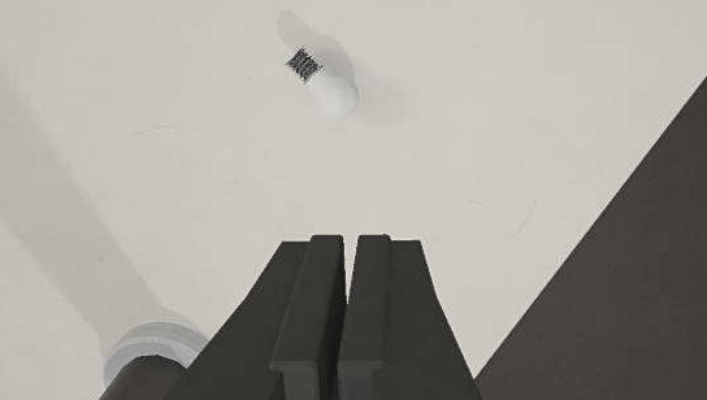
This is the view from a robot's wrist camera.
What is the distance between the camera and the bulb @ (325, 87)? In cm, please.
33.4 cm

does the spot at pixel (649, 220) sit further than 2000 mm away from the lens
No

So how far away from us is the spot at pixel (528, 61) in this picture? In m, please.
0.334 m

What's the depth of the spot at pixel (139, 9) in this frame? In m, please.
0.357 m

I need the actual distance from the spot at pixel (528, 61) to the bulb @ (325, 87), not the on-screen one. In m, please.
0.123 m

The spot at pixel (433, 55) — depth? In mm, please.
341 mm

